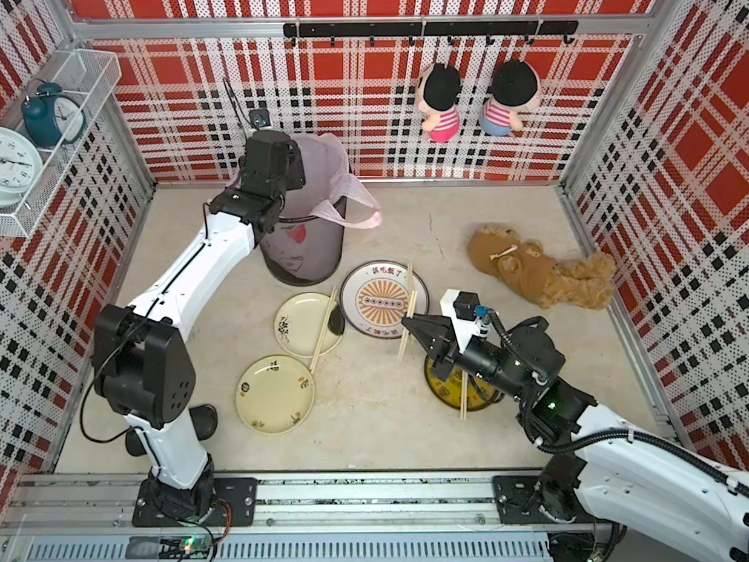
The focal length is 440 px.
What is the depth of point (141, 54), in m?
0.980
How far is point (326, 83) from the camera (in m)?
1.051
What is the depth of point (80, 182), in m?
0.971
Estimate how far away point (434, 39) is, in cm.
96.4
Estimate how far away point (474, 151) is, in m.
1.229
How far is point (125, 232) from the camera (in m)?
1.176
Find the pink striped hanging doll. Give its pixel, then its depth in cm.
(439, 84), 96.7 cm
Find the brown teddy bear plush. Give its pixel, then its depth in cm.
(500, 251), 96.6 cm
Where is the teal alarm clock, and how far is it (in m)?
(49, 117), 0.722 m
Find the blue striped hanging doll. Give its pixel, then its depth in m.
(516, 86), 0.934 m
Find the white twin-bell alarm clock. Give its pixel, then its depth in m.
(2, 165), 0.646 m
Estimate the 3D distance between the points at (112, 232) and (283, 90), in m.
0.553
